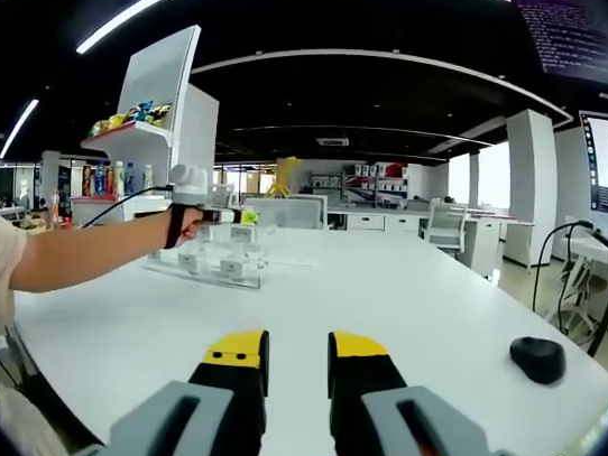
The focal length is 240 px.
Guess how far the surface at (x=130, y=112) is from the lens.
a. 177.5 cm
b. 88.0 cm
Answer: b
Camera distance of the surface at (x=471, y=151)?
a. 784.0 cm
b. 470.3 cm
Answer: b
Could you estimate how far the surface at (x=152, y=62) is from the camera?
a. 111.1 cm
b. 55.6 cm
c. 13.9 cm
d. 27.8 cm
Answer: a
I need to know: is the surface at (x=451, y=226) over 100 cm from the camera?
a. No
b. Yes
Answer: b
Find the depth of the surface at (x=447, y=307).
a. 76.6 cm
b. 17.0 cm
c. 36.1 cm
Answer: c
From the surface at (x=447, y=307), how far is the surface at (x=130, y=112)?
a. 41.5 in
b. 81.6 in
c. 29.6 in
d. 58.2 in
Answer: d
